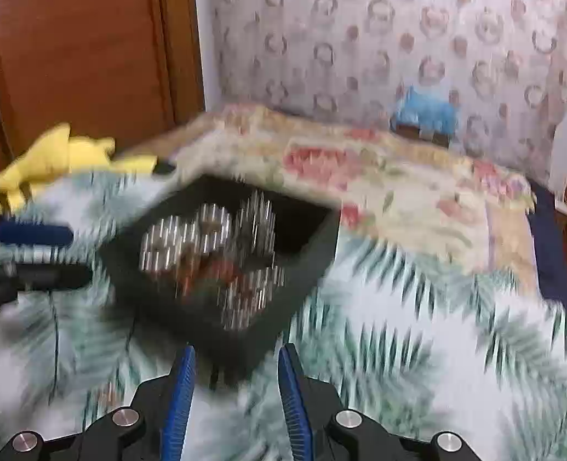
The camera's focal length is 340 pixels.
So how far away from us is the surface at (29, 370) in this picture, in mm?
The surface at (29, 370) lies at roughly 180 mm from the camera.
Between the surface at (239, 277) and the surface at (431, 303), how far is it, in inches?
The straight-line distance between the surface at (431, 303) and the surface at (239, 277) is 5.9 in.
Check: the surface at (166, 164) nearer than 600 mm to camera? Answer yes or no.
no
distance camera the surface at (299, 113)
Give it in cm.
The surface at (299, 113) lies at roughly 211.2 cm from the camera.
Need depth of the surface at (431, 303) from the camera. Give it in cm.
Along the camera's viewing axis, the surface at (431, 303) is 24.3 cm out.
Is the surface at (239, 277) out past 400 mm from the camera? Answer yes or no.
no
